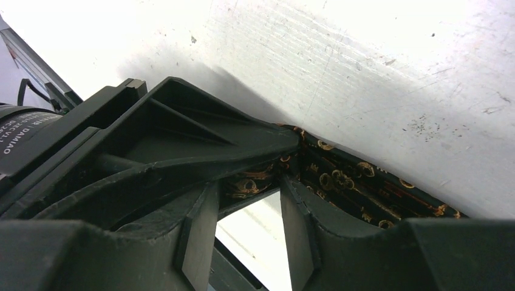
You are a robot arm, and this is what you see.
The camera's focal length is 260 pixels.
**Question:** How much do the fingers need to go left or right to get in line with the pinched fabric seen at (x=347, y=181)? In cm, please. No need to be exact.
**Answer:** 5 centimeters right

